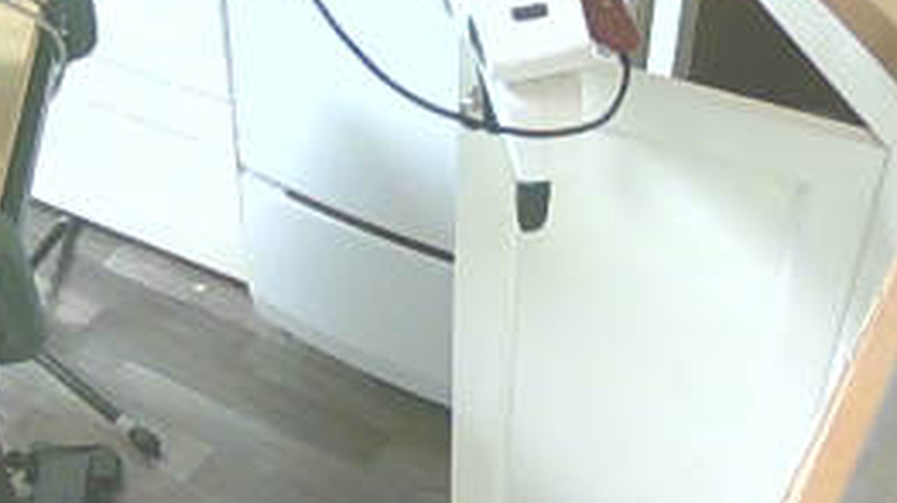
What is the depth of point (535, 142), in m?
0.803
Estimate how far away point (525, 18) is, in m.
0.781
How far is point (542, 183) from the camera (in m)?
0.895
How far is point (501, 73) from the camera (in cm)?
77.4
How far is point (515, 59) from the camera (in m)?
0.771
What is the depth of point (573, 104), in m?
0.794
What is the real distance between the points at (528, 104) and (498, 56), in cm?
3.7
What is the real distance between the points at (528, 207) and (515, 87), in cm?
15.0
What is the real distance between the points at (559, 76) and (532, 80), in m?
0.016
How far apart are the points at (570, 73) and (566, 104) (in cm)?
1.8
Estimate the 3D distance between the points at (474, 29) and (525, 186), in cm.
14.4
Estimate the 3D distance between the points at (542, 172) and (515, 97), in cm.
5.9
